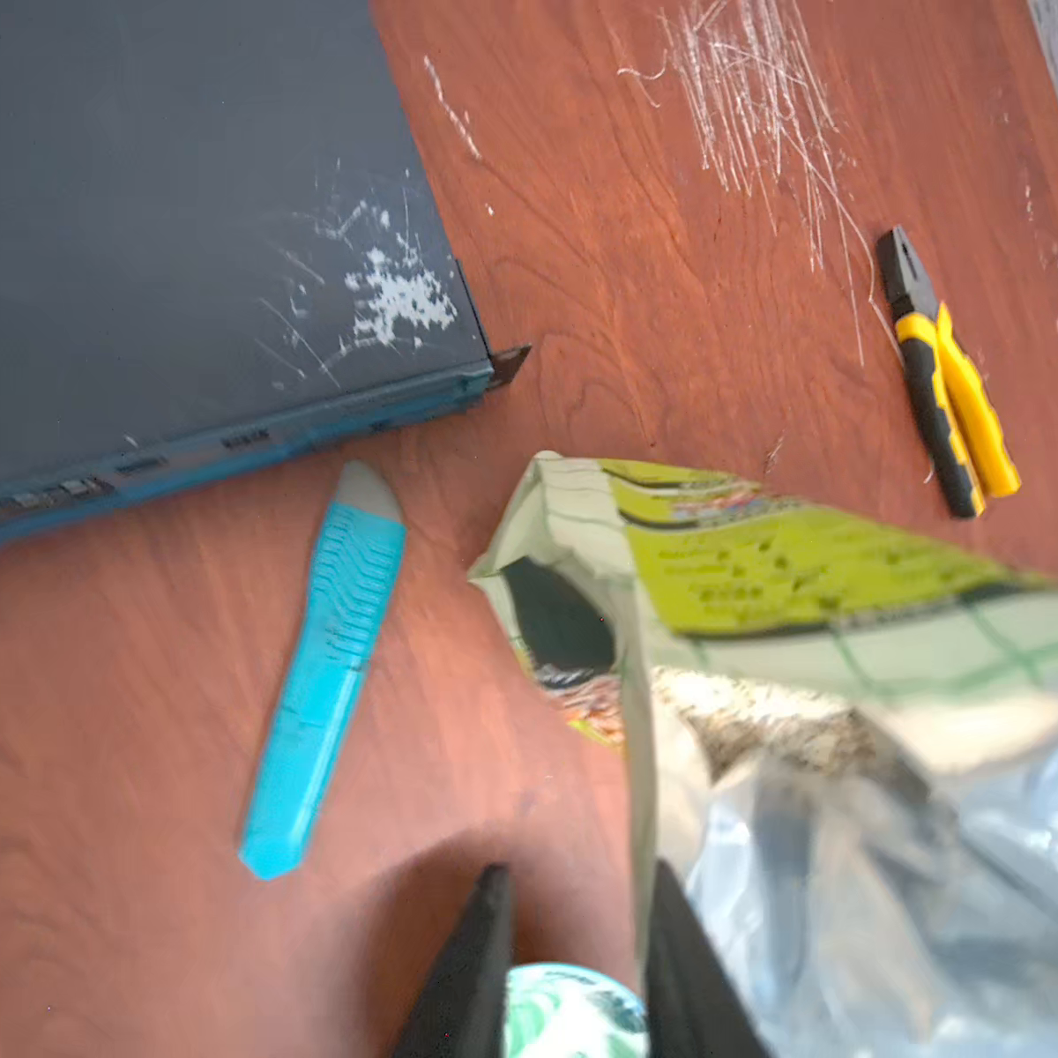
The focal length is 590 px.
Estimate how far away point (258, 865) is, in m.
0.230
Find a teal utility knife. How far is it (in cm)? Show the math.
Location: (361, 545)
Opposite edges: (291, 664), (360, 685)
Apparent span = √((360 − 291)² + (685 − 664)²) = 72 px
Physical span ≈ 2.8 cm
Distance = focal length × physical span / apparent span = 590 × 2.8 / 72 = 22.9 cm
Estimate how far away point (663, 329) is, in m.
0.325
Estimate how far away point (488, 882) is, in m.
0.090
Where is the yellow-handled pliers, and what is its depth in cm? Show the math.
Location: (960, 428)
Opposite edges: (889, 232), (983, 493)
Apparent span = √((983 − 889)² + (493 − 232)²) = 277 px
Physical span ≈ 16.9 cm
Distance = focal length × physical span / apparent span = 590 × 16.9 / 277 = 36.0 cm
